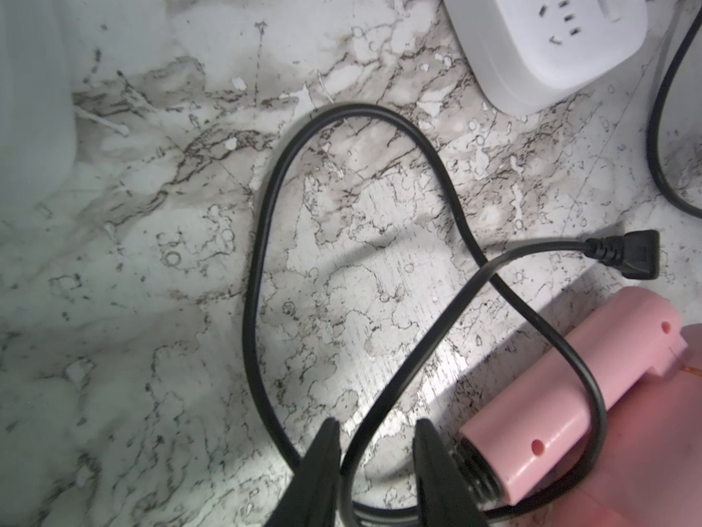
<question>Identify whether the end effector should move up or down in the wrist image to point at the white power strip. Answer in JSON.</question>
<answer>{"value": "up"}</answer>
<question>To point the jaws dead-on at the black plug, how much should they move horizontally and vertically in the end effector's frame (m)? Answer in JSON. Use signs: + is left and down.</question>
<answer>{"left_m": -0.147, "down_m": -0.015}</answer>
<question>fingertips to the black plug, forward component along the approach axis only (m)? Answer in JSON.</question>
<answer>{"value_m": 0.093}</answer>
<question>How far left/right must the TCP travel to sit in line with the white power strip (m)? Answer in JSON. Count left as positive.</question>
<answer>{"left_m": -0.075}</answer>
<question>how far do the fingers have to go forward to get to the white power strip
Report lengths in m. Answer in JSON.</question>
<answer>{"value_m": 0.097}</answer>
